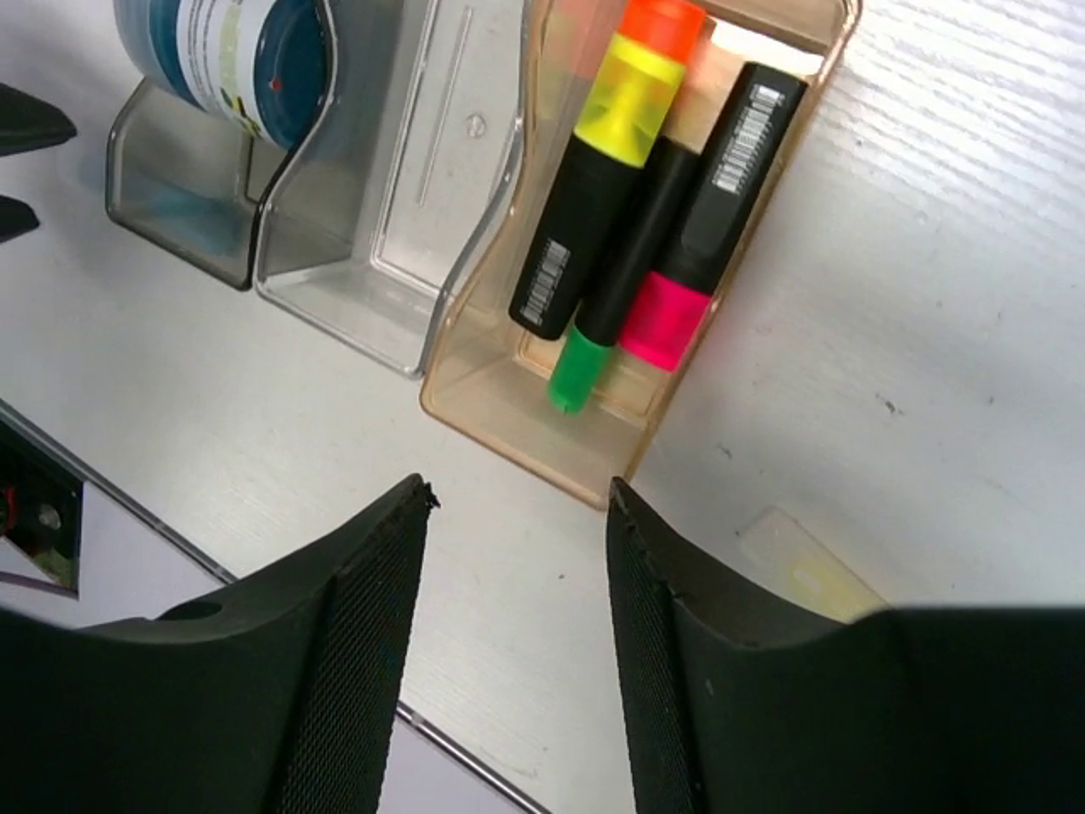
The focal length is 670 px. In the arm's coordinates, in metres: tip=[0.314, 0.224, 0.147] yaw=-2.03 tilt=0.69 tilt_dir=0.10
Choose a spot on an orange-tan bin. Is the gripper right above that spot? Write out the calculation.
Orange-tan bin: pixel (560, 433)
Going straight down, the gripper lands at: (651, 373)
Gap right in the image ≈ -0.029 m
Gap up in the image ≈ -0.021 m
Image right, in the arm's axes = (cos(yaw), sin(yaw)) = (cos(-2.03), sin(-2.03)) = (-0.443, -0.896)
Image up, in the arm's axes = (-sin(yaw), cos(yaw)) = (0.896, -0.443)
Move = gap right × image right + gap up × image up = -0.029 × (-0.443, -0.896) + (-0.021) × (0.896, -0.443) = (-0.006, 0.035) m
Target = tip + move = (0.314, 0.224) + (-0.006, 0.035) = (0.308, 0.259) m
Distance to move = √((-0.006)² + 0.035²) = 0.036 m
Lined up (within 0.02 m)? 0.036 ≥ 0.02, so no
